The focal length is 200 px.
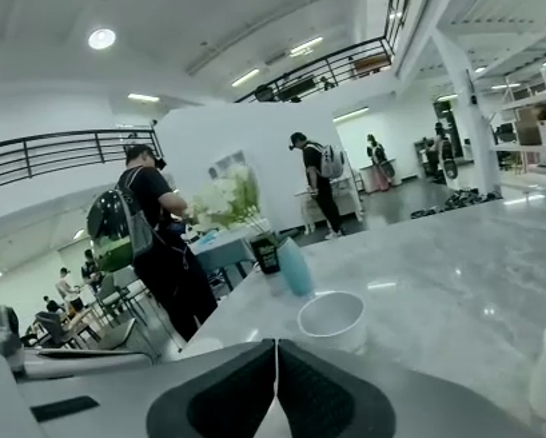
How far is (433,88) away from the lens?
12.671 ft

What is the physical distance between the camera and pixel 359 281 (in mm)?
382

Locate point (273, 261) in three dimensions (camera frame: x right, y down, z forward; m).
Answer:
(0.000, 0.122, 0.576)

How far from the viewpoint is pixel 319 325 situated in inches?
8.62

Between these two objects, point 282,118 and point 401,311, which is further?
point 282,118

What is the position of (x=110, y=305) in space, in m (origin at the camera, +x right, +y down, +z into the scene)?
(-2.416, 1.198, 2.333)

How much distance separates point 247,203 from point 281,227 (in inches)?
139.31

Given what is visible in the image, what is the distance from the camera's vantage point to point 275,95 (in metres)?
4.845

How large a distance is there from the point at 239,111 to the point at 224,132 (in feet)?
1.625

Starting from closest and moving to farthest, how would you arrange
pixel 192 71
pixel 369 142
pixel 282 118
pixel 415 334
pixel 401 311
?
pixel 415 334, pixel 401 311, pixel 282 118, pixel 369 142, pixel 192 71

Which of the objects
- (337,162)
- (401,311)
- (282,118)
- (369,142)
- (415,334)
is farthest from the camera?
(369,142)

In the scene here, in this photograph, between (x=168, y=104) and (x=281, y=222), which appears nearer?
(x=281, y=222)

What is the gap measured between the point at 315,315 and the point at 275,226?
12.221ft

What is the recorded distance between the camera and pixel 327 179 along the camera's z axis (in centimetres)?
287.2

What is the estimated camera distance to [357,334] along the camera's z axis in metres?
0.172

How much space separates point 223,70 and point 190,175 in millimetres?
3577

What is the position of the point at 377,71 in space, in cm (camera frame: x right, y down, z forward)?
(240.3, -355.4, 397.1)

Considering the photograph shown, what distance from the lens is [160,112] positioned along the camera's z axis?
15.802 ft

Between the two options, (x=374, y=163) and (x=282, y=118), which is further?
(x=374, y=163)

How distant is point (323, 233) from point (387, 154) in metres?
3.011

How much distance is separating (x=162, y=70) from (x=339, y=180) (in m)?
5.586

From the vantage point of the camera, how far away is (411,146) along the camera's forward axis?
4340 mm

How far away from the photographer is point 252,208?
1.324ft
